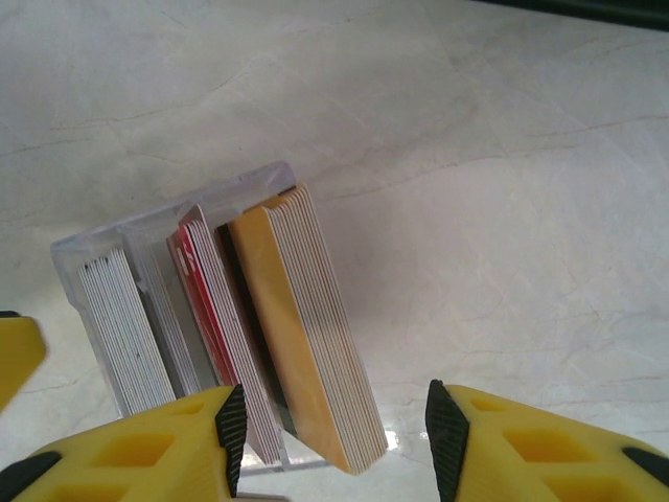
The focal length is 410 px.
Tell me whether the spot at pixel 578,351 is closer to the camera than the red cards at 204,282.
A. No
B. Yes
A

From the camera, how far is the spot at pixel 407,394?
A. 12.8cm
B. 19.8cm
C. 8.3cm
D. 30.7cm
B

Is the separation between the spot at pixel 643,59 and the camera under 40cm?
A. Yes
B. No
A

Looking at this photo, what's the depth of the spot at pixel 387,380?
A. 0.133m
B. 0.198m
B

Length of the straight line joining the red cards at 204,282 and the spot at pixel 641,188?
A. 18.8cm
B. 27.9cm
A

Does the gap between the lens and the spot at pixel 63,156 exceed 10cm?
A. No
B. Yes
B

